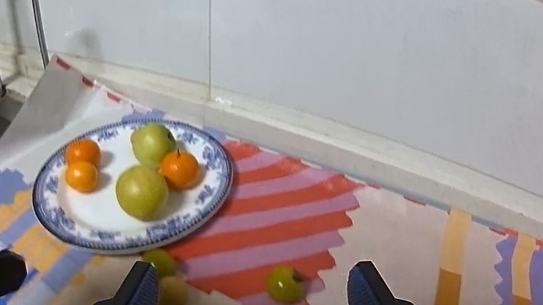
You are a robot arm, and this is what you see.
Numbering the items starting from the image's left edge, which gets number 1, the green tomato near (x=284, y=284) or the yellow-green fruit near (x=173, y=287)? the yellow-green fruit
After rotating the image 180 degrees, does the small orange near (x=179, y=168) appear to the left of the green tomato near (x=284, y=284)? no
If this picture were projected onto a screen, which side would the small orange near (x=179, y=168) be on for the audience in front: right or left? left
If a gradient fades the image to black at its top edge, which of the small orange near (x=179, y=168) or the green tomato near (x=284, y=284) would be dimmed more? the small orange
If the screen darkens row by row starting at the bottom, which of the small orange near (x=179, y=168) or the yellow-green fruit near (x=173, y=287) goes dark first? the yellow-green fruit
